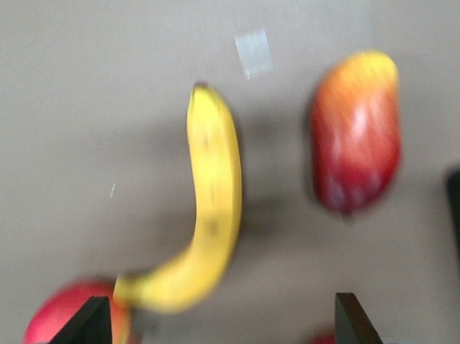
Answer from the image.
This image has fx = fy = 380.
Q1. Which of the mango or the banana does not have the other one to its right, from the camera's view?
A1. The mango

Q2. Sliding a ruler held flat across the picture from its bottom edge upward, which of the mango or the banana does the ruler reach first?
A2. The banana

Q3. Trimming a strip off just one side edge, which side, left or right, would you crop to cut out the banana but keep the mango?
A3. Left

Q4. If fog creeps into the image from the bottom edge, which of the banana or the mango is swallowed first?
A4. The banana

